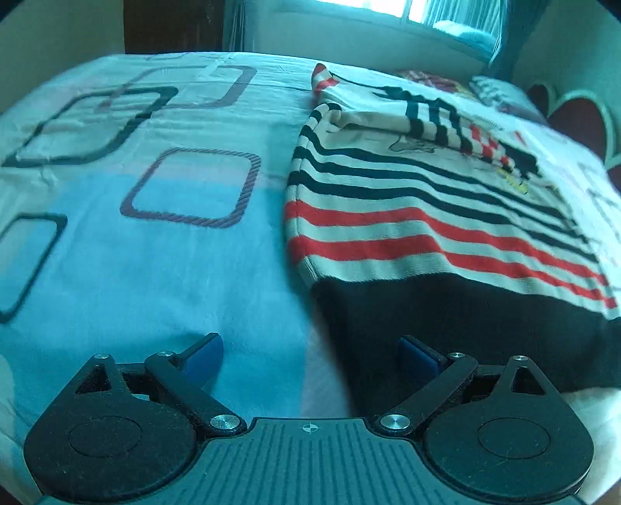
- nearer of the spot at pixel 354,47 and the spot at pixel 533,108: spot at pixel 533,108
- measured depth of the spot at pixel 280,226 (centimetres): 21.0
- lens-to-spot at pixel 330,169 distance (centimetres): 25.9
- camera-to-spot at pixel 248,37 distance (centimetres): 138.0
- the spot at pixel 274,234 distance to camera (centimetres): 20.4
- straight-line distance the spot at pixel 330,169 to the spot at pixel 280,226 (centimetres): 8.8
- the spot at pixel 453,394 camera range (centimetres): 7.2
